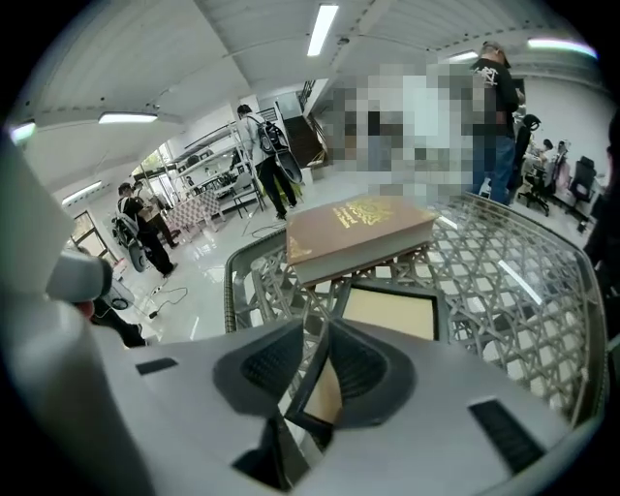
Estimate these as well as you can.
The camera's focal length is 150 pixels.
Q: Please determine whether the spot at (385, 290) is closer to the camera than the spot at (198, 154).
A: Yes
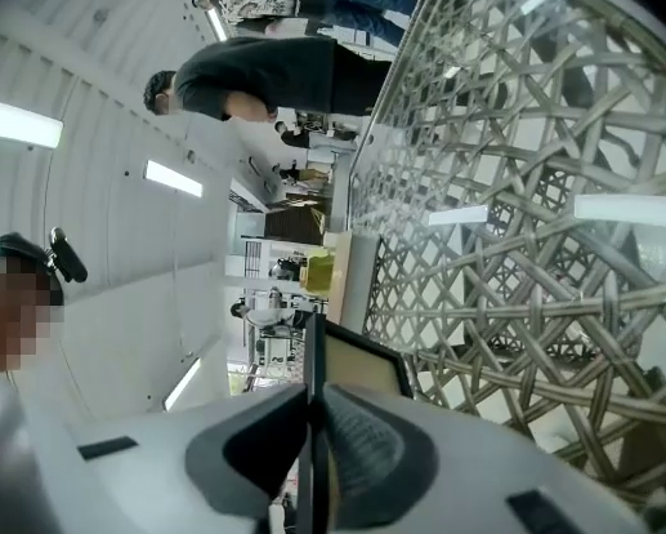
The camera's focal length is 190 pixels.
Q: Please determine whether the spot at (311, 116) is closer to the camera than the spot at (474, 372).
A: No
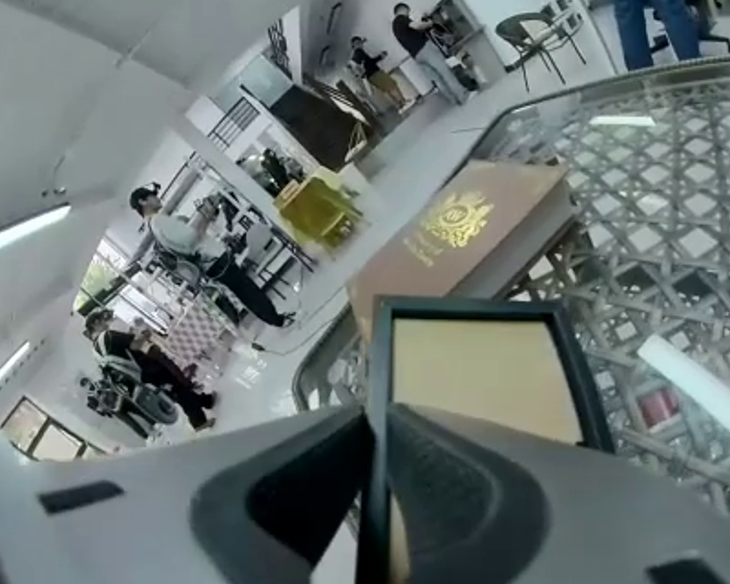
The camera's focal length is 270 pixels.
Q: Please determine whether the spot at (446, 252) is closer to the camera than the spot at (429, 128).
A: Yes
